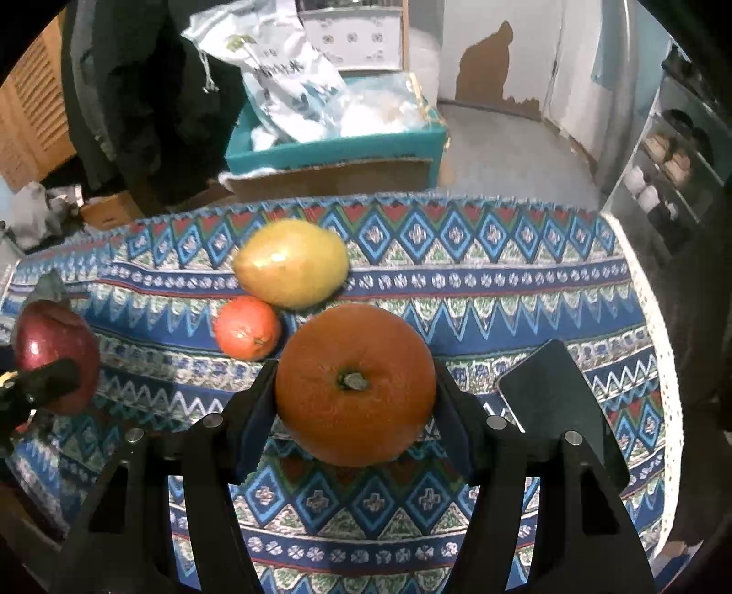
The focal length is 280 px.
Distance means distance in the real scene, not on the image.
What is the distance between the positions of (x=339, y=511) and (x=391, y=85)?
50.7 cm

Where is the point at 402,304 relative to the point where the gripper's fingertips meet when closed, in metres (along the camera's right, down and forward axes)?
(0.037, -0.030, 0.090)

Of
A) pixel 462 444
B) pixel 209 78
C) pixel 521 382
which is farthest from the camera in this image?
pixel 209 78

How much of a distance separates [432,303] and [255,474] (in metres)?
0.187

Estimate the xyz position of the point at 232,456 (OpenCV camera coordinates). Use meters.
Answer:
(-0.033, 0.044, 0.063)

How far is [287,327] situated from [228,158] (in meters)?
0.313

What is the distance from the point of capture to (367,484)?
0.157 m

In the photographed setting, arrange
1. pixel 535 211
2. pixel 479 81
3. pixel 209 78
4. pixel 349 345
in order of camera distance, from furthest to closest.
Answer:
1. pixel 479 81
2. pixel 209 78
3. pixel 535 211
4. pixel 349 345

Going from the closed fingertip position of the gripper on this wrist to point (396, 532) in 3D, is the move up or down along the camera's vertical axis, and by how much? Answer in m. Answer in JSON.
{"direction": "down", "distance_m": 0.118}

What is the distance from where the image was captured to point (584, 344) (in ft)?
0.599

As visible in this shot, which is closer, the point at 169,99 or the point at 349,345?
the point at 349,345

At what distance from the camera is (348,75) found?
20.19 inches

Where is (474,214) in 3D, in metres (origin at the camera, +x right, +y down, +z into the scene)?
(0.110, -0.074, 0.235)

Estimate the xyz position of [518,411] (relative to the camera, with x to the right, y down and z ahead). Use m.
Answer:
(0.117, 0.082, 0.164)

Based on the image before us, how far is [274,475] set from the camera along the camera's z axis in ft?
0.525

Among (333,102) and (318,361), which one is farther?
(333,102)

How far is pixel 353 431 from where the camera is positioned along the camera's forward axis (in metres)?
0.081

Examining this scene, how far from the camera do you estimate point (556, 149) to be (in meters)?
1.018

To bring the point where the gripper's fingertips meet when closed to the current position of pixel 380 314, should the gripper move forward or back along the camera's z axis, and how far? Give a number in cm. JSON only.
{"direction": "back", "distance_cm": 2.9}

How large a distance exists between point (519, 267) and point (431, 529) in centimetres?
22.3

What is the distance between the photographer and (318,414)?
0.083 m

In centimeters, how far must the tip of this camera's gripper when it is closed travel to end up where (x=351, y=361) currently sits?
4.6

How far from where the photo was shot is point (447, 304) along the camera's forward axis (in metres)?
0.216

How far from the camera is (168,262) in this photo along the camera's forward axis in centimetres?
24.1

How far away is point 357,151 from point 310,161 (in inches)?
2.86

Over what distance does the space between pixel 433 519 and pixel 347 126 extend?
50.1 cm

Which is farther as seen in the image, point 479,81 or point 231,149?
point 479,81
